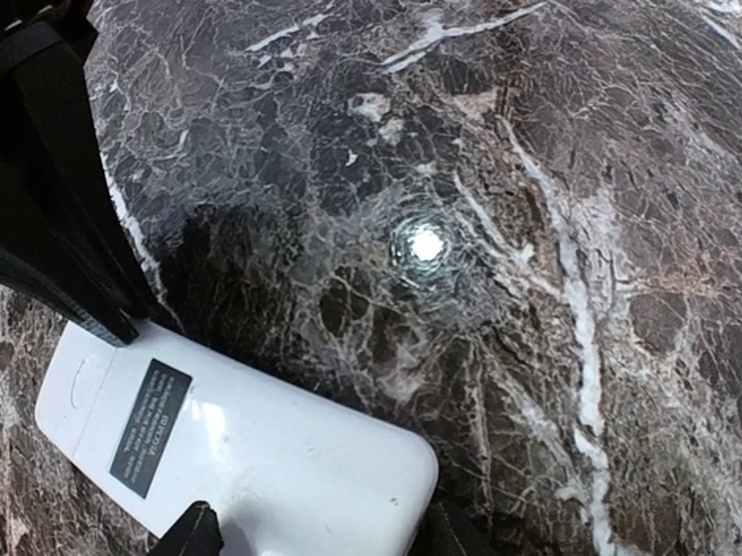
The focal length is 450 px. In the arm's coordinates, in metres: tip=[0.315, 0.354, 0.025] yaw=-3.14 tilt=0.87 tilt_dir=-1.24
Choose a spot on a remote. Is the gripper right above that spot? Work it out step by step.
Remote: at (255, 473)
Spot straight below the gripper: (324, 525)
Error right in the picture ≈ -0.015 m
Error up in the picture ≈ 0.012 m
Picture right, in the arm's axes = (cos(yaw), sin(yaw)) = (cos(-3.14), sin(-3.14)) = (-1.000, -0.002)
Picture up, in the arm's axes = (-sin(yaw), cos(yaw)) = (0.002, -1.000)
Move = error right · picture right + error up · picture up = -0.015 · (-1.000, -0.002) + 0.012 · (0.002, -1.000) = (0.015, -0.012) m
Target = tip + move = (0.315, 0.354) + (0.015, -0.012) = (0.330, 0.342) m
Distance to move = √(0.015² + (-0.012)²) = 0.019 m
Lined up (within 0.02 m)? 0.019 < 0.02, so yes
